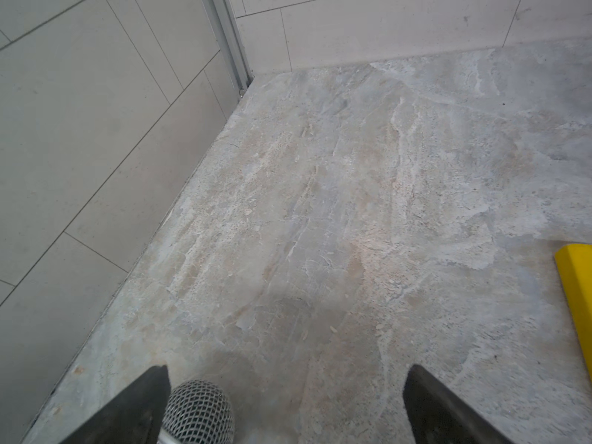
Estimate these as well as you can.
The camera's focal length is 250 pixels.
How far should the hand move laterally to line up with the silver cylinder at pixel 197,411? Left 4.9 cm.
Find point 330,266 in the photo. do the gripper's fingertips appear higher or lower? Lower.
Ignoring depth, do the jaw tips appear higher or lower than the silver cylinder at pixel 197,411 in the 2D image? Higher.
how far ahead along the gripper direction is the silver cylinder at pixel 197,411 About 1.9 cm.
